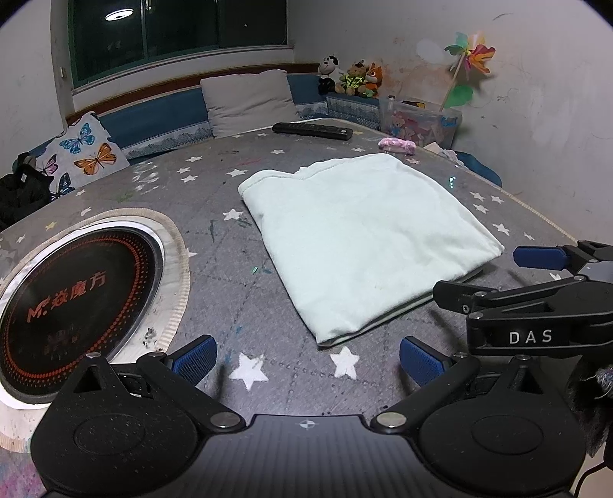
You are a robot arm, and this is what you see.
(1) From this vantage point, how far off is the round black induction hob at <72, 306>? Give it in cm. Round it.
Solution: About 20 cm.
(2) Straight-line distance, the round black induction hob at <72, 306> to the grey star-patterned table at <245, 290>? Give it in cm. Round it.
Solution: About 18 cm.
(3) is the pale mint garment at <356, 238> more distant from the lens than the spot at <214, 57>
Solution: Nope.
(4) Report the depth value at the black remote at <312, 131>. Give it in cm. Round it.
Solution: About 51 cm.
